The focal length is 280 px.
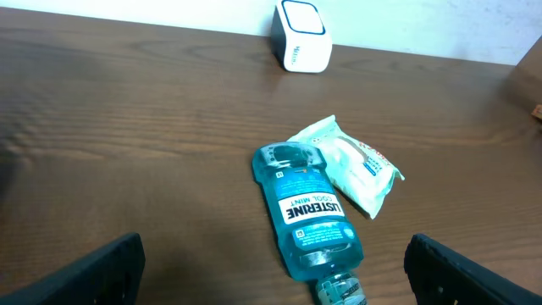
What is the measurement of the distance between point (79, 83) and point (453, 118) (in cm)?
59.7

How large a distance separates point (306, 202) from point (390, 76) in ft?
1.48

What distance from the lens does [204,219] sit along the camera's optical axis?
0.814 feet

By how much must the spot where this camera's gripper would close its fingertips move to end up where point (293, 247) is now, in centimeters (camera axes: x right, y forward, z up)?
(1.7, 11.7, -3.9)

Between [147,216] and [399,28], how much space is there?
26.93 inches

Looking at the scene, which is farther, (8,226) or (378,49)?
(378,49)

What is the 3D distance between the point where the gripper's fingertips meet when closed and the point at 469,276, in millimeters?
57

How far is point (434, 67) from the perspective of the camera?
68.1cm

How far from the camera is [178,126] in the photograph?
0.33 metres

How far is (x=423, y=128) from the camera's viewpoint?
0.45 m

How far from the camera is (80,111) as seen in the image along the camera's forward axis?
31.2 cm

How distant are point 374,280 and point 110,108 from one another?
0.34 meters

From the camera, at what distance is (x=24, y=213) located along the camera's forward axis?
0.715ft

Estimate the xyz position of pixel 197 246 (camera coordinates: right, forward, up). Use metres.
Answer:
(-0.063, 0.229, -0.078)

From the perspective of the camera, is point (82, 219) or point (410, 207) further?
point (410, 207)

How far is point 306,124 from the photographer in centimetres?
38.9

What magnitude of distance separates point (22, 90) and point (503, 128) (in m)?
0.75

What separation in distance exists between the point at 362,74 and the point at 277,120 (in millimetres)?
272

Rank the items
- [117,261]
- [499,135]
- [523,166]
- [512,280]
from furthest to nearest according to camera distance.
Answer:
[499,135]
[523,166]
[512,280]
[117,261]

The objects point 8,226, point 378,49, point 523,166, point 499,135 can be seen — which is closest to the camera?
point 8,226

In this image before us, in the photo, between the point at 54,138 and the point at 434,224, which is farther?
the point at 434,224

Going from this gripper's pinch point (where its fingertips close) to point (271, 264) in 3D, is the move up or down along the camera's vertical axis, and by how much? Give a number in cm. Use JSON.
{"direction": "down", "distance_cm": 6.1}

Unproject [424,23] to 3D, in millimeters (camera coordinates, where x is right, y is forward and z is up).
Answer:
(369, 663, 316)

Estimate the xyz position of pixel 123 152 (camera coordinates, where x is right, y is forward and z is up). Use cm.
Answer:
(-15.5, 28.3, 0.0)

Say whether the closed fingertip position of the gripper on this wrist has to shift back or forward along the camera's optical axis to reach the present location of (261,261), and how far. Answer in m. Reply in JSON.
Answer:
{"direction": "forward", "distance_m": 0.136}

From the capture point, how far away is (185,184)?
0.892 feet

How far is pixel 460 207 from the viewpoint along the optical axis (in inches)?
13.03
